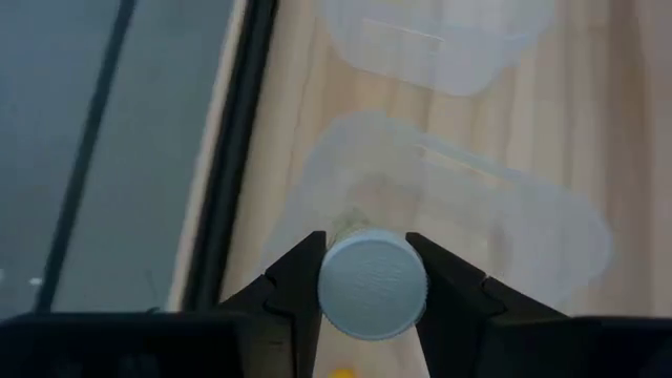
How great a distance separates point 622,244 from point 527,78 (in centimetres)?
12.4

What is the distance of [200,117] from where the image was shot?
913 mm

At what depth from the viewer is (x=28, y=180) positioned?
942 millimetres

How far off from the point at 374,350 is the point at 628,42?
27.2 cm

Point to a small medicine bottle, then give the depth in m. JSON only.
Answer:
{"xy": [372, 285], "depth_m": 0.080}

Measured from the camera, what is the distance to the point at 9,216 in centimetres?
92.6

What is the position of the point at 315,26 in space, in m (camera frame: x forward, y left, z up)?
(0.268, 0.018, 0.131)

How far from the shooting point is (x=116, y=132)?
0.942 metres

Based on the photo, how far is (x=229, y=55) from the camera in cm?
26.0

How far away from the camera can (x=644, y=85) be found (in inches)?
8.91

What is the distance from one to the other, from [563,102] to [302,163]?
186 mm

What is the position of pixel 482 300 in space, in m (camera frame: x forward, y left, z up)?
(0.064, -0.027, -0.020)

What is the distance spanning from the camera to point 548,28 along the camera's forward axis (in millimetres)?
243

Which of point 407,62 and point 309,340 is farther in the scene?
point 407,62

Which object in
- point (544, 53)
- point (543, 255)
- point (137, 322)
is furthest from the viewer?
point (544, 53)

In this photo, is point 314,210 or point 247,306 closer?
point 247,306

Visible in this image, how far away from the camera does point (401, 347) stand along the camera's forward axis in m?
0.216

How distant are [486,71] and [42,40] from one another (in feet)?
4.429
